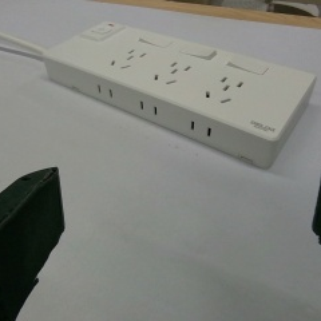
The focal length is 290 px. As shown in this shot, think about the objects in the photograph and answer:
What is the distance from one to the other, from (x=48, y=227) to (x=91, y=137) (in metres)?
0.134

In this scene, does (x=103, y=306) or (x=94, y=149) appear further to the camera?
(x=94, y=149)

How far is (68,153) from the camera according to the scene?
0.202m

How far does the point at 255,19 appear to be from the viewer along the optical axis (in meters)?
0.398

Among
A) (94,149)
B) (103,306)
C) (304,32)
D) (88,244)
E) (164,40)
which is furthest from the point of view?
(304,32)

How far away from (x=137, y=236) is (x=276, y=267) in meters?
0.071

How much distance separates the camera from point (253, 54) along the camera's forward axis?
28.8cm

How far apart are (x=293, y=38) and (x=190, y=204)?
0.804 feet

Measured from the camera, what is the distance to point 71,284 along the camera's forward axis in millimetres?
138

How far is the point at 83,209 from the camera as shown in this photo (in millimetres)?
168

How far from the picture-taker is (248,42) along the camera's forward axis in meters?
0.307

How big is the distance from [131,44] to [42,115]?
3.93 inches

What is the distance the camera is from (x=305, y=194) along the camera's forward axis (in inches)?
6.62

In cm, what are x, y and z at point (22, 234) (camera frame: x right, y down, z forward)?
(-3.4, 1.8, 7.1)

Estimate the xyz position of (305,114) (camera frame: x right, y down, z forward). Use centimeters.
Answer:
(11.1, -3.5, 22.0)

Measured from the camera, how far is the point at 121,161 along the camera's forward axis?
0.194 meters

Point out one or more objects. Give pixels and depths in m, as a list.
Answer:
- strip (181,86): 0.208 m

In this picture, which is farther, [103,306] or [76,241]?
[76,241]
